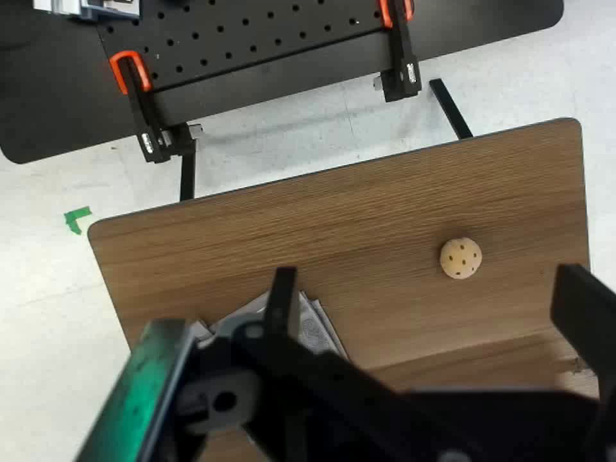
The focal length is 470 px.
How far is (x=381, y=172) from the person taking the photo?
576mm

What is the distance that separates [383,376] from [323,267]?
182 millimetres

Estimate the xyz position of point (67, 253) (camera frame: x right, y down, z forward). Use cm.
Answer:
(-63.2, 5.9, 131.1)

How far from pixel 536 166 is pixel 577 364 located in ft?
0.960

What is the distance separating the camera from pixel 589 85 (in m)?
1.145

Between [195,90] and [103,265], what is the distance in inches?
10.19

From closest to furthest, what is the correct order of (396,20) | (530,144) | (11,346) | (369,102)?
1. (396,20)
2. (530,144)
3. (369,102)
4. (11,346)

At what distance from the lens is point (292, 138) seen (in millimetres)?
1230

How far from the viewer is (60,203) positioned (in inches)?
50.27

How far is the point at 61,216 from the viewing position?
50.61 inches

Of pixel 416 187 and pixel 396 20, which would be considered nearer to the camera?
pixel 396 20

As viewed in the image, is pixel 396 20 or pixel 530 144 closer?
pixel 396 20

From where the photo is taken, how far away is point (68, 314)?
1.359m

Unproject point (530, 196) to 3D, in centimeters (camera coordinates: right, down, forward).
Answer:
(28.4, -4.4, 57.9)

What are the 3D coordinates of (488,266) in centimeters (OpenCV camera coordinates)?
(23.9, 4.7, 60.4)

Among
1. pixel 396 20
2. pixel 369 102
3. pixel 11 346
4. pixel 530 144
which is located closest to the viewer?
pixel 396 20

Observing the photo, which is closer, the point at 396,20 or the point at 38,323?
the point at 396,20

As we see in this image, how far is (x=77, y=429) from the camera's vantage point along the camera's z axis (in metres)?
1.459

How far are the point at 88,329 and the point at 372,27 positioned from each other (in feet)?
3.982

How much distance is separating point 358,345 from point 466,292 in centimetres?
16.3

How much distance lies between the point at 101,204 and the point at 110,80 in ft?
2.768

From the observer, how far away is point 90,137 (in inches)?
20.45

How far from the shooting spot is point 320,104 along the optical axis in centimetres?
120.3
